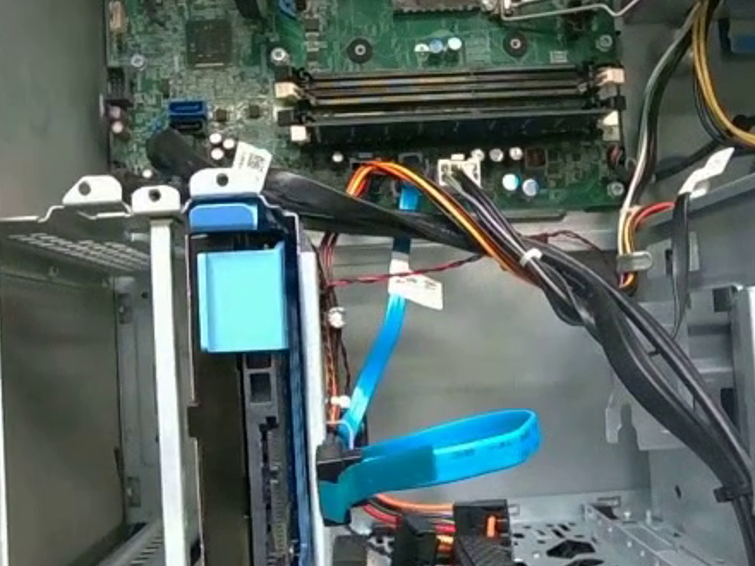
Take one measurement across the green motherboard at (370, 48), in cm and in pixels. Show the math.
Actual size ≈ 24.2 cm
Edges: (108, 48), (616, 48)
Size in the image = 616 - 108 = 508 px
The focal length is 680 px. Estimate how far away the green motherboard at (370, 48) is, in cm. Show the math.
Distance = focal length · actual size / size in the image = 680 · 24.2 / 508 = 32.4 cm
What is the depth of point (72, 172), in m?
0.268
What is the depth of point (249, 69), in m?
0.322
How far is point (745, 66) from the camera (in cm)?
33.9
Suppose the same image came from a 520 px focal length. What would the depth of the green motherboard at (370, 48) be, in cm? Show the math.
Distance = focal length · actual size / size in the image = 520 · 24.2 / 508 = 24.8 cm
